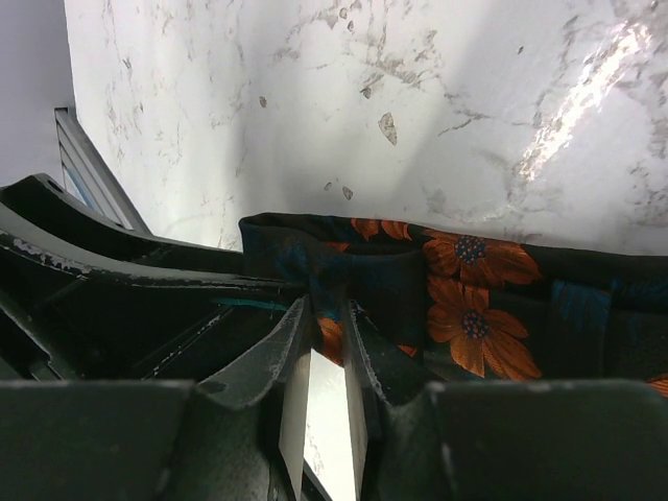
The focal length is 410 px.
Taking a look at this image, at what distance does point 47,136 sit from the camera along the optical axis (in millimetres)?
489

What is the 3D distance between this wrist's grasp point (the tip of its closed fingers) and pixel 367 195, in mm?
47

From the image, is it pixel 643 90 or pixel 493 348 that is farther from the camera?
pixel 493 348

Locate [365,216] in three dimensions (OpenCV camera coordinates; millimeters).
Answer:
(14, -14, 164)

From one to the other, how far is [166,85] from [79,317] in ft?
0.585

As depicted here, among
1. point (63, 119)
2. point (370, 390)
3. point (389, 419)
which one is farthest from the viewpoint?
point (63, 119)

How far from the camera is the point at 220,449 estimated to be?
0.042m

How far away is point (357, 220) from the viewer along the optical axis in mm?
161

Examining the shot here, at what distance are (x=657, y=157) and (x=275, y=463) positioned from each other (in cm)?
10.3

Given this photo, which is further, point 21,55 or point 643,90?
point 21,55

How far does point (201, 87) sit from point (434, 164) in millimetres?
152

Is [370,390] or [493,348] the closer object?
[370,390]

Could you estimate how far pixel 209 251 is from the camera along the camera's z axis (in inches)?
7.59

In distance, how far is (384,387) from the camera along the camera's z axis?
0.072 metres

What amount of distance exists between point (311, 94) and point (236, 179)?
7.9 centimetres

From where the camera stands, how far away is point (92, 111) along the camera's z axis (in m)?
0.376

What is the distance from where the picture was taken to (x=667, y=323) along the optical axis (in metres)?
0.091

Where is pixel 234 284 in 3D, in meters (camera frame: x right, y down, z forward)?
(-0.036, 0.012, 0.150)

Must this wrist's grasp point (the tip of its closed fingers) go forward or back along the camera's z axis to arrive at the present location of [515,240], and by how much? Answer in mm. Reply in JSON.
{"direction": "back", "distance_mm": 27}

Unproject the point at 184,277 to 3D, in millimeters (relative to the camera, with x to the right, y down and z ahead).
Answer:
(-52, 9, 143)

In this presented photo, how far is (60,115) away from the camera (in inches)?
18.52

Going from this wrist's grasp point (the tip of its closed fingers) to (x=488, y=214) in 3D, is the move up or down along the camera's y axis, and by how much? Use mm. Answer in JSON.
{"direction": "up", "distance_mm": 32}

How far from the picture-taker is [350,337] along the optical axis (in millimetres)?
106

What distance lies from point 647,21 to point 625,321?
2.63 inches

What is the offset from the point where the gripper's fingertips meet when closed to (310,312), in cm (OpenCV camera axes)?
(-0.6, 0.2, 0.2)

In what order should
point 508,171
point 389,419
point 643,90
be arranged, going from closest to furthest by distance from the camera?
point 389,419 < point 643,90 < point 508,171

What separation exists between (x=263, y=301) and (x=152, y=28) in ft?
0.651
